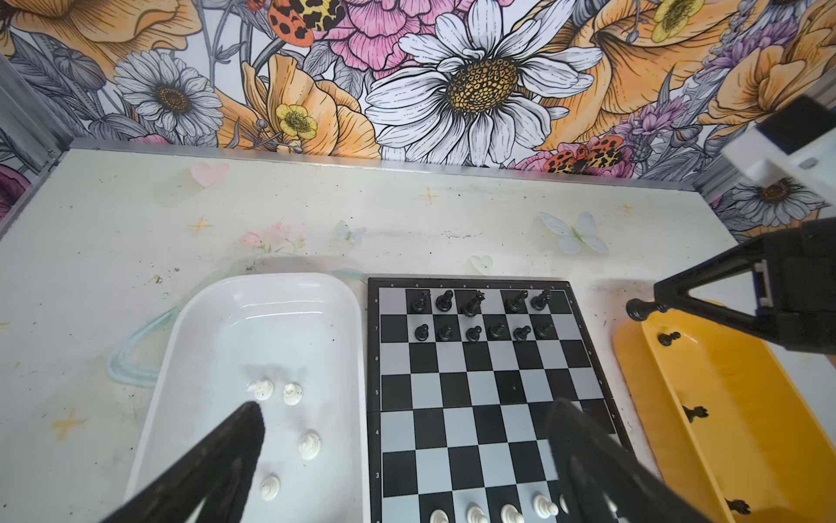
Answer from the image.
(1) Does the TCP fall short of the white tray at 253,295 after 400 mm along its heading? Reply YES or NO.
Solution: NO
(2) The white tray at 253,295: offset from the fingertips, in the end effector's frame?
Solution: left 0.160 m; down 0.090 m; forward 0.200 m
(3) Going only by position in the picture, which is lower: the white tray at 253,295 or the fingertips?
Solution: the fingertips
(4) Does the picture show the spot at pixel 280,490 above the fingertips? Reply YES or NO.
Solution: NO
